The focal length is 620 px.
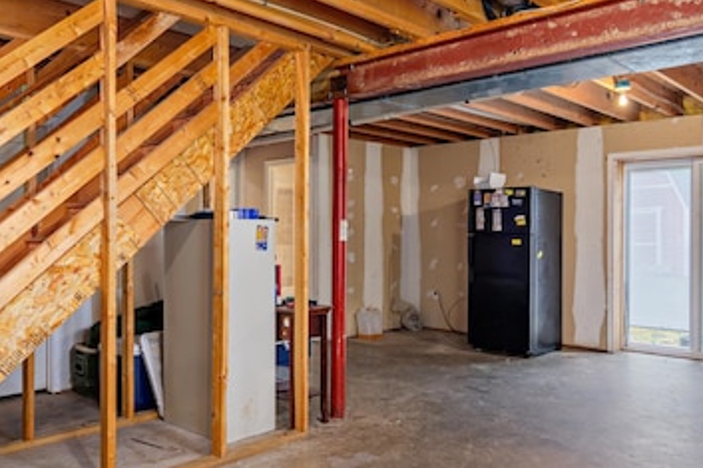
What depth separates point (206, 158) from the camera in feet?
11.2

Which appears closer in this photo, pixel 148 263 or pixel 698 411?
pixel 698 411

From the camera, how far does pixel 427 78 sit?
3.84m

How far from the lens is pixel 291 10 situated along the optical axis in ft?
11.5

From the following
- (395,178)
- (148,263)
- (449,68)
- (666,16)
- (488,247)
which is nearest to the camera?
(666,16)

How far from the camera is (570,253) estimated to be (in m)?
6.88

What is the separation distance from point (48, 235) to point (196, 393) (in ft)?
4.51

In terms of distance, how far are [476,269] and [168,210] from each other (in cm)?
428

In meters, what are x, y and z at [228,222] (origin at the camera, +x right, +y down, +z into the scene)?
(-0.67, -0.05, 3.43)

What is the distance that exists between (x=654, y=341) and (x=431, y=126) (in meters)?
3.35

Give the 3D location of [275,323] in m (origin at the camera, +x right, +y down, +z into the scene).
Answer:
(-0.49, 0.59, 3.98)

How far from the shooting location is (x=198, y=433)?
12.3 feet

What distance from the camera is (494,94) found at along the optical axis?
12.6 ft

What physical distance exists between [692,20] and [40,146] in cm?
297

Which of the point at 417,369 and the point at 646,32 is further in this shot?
the point at 417,369

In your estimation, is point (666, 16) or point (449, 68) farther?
point (449, 68)

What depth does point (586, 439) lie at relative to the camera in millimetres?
3665

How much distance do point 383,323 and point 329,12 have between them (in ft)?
16.8

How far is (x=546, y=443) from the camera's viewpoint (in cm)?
360

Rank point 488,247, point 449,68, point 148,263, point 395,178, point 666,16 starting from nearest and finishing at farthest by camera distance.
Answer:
point 666,16, point 449,68, point 148,263, point 488,247, point 395,178

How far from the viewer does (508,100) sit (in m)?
5.67

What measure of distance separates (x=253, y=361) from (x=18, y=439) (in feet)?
4.89

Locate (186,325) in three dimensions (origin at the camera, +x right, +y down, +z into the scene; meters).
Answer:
(-1.02, 0.58, 3.82)
